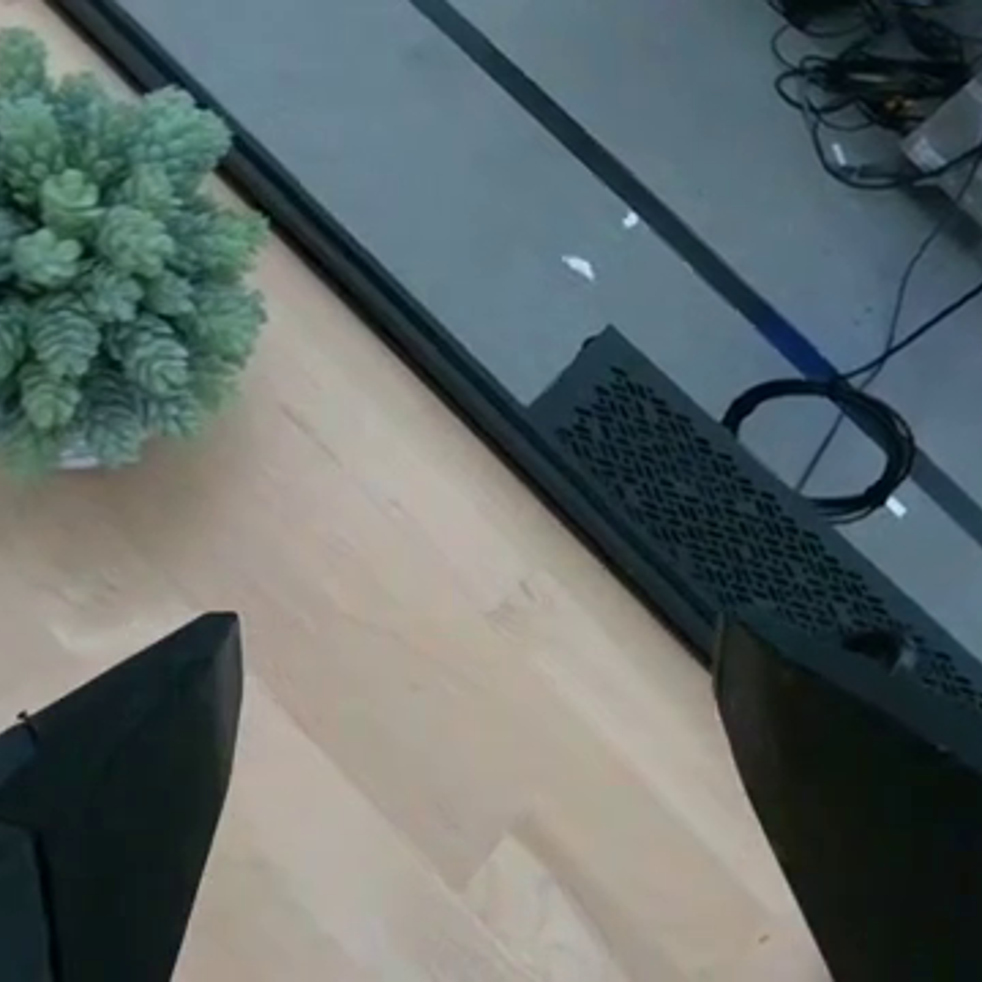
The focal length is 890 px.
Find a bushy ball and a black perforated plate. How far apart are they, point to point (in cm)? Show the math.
Bushy ball: pixel (50, 260), depth ≈ 27.7 cm
Black perforated plate: pixel (743, 541), depth ≈ 81.3 cm
Gap across the image ≈ 44.1 cm
Depth gap = 81.3 - 27.7 = 53.6 cm
Straight-line distance = √(gap across the image² + depth gap²) = √(44.1² + 53.6²) = 69.4 cm
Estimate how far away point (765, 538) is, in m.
0.821
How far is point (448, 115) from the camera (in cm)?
165.7
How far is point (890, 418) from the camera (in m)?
1.323
